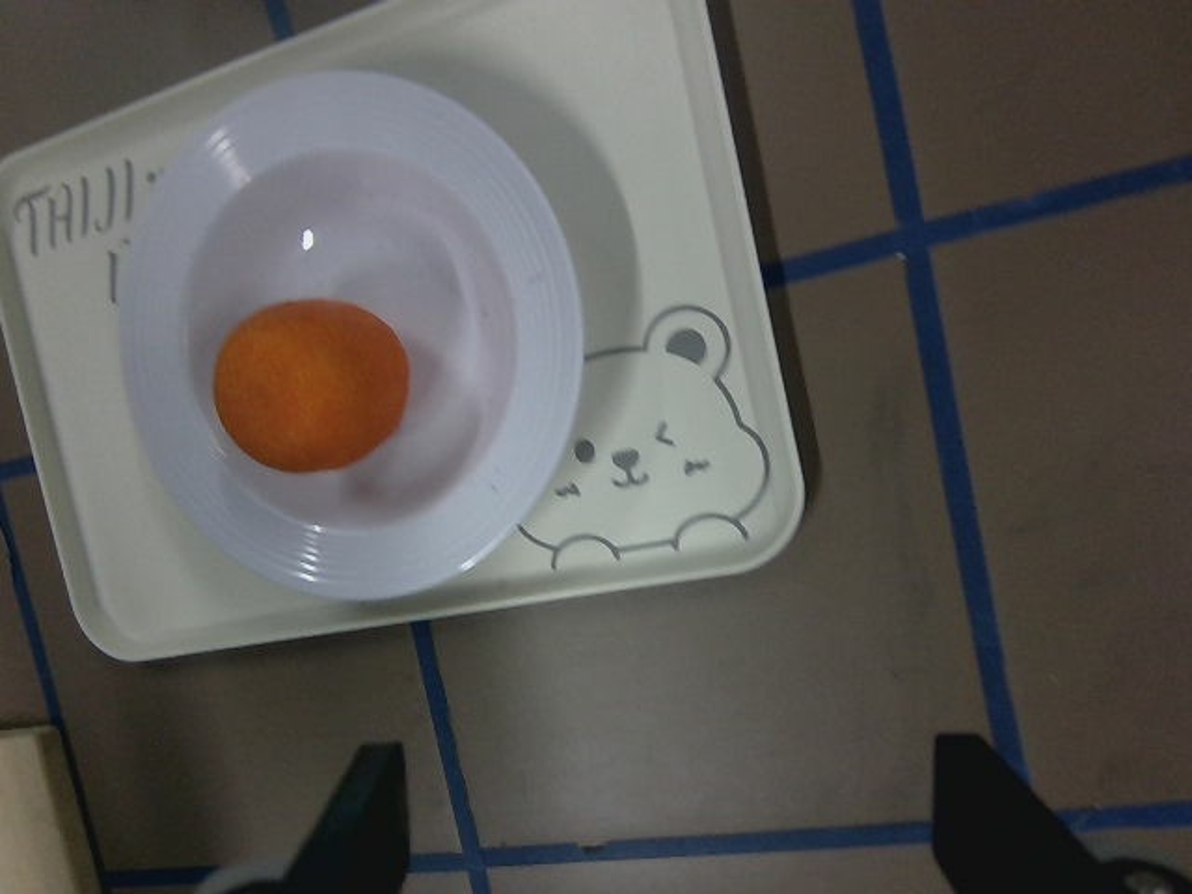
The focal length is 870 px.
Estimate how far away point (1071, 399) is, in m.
0.32
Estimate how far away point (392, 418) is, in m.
0.36
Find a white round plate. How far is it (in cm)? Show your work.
Position in the image: (354, 187)
Endpoints: (351, 73), (351, 598)
Size in pixels = 598 − 73 = 525 px
Physical size ≈ 22.8 cm
Depth = focal length × physical size / size in pixels = 870 × 22.8 / 525 = 37.8 cm
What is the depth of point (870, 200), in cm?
33.1
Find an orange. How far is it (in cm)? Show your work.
Position in the image: (311, 373)
Endpoints: (215, 385), (406, 385)
Size in pixels = 406 − 215 = 191 px
Physical size ≈ 7.4 cm
Depth = focal length × physical size / size in pixels = 870 × 7.4 / 191 = 33.7 cm
